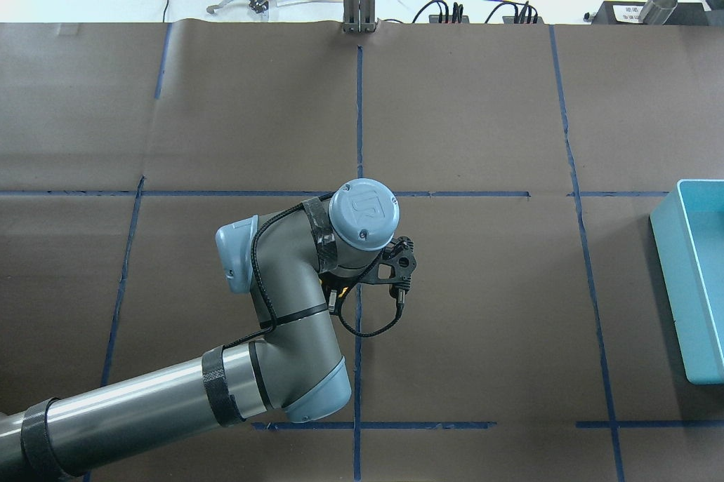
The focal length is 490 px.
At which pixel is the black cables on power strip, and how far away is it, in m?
(529, 15), 1.132 m
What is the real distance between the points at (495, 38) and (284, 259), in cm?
77.7
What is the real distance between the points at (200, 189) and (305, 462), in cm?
50.6
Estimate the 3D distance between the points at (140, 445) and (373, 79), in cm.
77.6
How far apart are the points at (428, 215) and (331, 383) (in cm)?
46.0
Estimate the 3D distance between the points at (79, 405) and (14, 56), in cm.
88.5
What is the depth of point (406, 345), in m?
0.799
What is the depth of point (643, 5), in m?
1.107
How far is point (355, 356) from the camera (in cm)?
79.2
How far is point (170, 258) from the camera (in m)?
0.851
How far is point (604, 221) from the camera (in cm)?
88.8
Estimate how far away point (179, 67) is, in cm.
98.6
